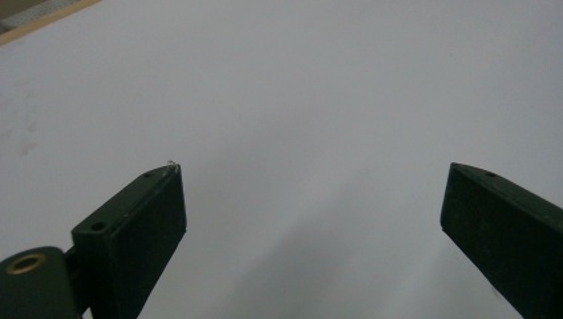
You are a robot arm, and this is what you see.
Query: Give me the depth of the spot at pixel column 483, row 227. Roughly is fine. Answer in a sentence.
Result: From where the picture was taken, the spot at pixel column 483, row 227 is about 0.07 m away.
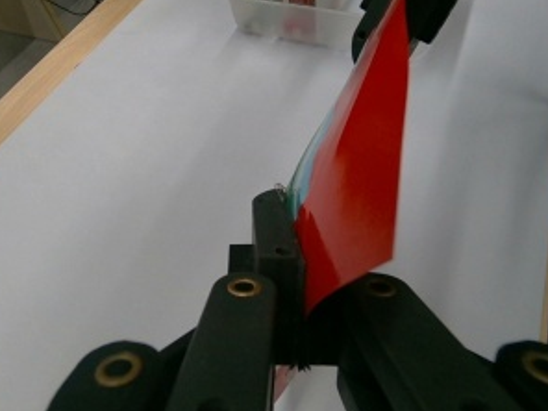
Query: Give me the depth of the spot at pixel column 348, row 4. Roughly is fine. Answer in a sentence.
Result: From where the picture was taken, the spot at pixel column 348, row 4 is about 0.47 m away.
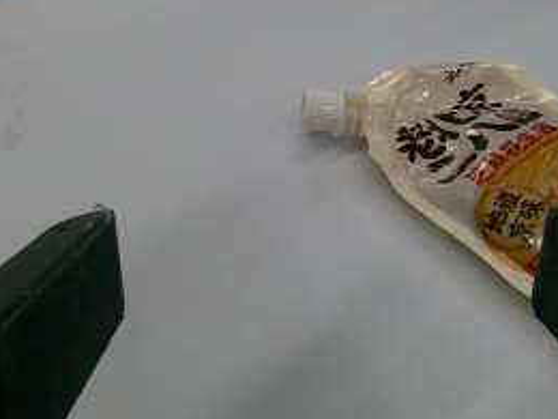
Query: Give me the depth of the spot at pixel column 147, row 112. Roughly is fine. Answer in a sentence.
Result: From where the picture was taken, the spot at pixel column 147, row 112 is about 0.24 m away.
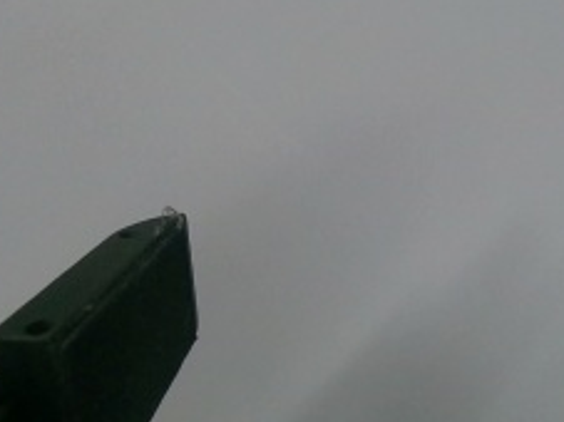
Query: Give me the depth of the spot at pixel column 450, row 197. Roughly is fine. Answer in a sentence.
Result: From where the picture was taken, the spot at pixel column 450, row 197 is about 0.17 m away.
